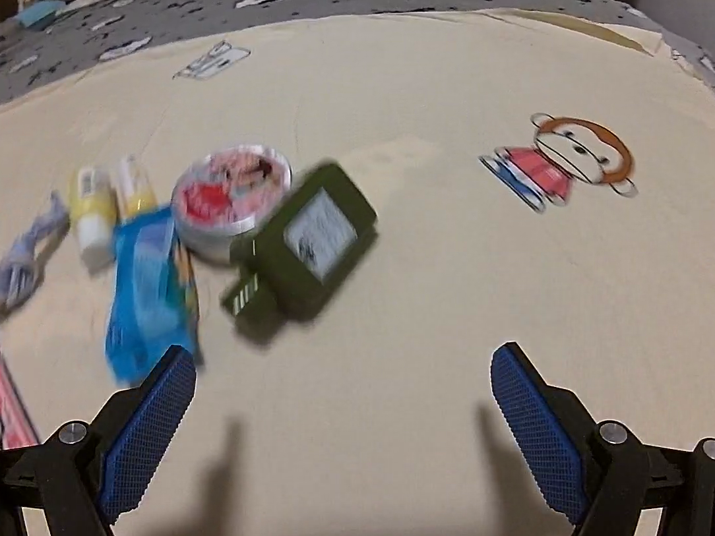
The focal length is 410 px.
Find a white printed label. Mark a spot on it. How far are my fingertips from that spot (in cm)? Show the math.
Where the fingertips would meet: at (342, 353), depth ≈ 12.9 cm
White printed label: at (320, 233), depth ≈ 17.4 cm
Ahead = object depth − fingertip depth = 17.4 − 12.9 = 4.5 cm
Right of the fingertips ≈ -0.9 cm
Down from the fingertips ≈ -4.0 cm
Straight-line distance = √(ahead² + right² + down²) = √(4.5² + (-0.9)² + (-4.0)²) = 6.1 cm
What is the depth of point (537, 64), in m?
0.33
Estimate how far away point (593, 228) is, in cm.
19.4
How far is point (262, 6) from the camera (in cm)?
51.7
